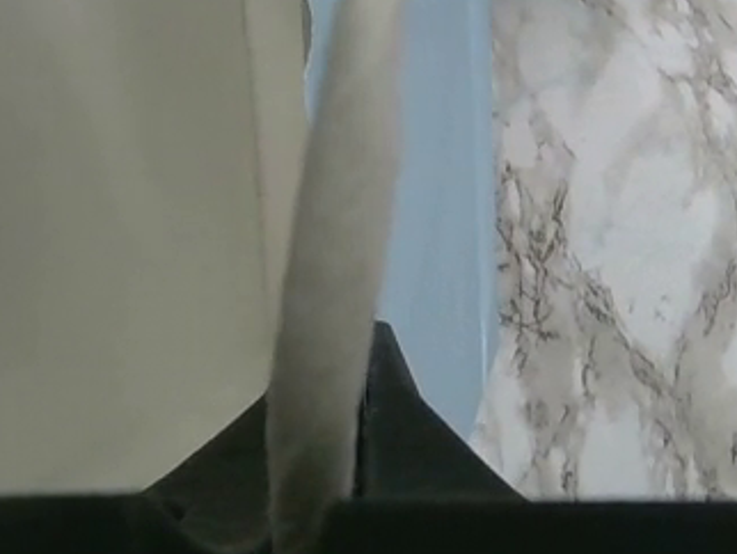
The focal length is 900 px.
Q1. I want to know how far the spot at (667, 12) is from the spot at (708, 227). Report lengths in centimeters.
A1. Just about 11.3 cm.

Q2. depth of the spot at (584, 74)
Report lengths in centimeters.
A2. About 44.6 cm from the camera.

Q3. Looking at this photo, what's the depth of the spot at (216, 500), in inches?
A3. Roughly 3.2 in from the viewpoint.

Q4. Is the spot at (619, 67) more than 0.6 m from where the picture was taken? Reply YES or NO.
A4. NO.

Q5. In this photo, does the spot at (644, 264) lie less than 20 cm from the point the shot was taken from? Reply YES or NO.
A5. NO.

